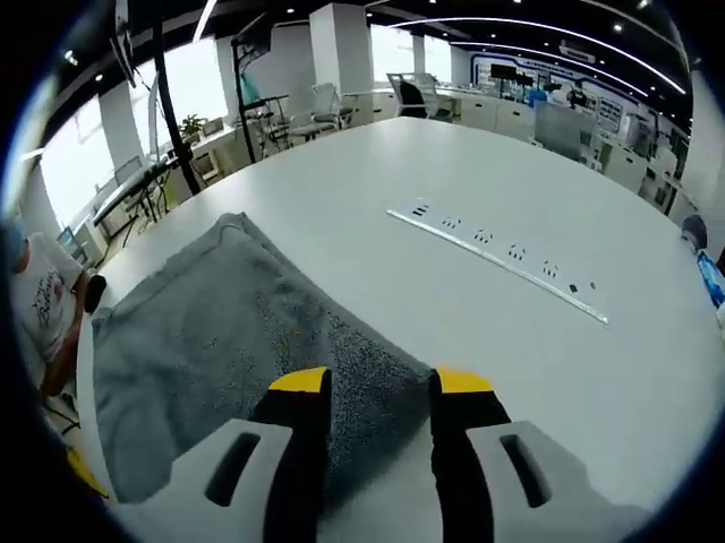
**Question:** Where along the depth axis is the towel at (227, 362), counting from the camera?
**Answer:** Around 15.4 cm

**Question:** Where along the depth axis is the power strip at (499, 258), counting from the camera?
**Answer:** Around 22.1 cm

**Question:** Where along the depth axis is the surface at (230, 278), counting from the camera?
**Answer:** Around 22.5 cm

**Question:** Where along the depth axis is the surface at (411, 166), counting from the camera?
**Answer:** Around 40.2 cm

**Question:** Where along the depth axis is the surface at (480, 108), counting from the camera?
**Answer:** Around 190.1 cm

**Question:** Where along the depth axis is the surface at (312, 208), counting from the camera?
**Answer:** Around 31.7 cm

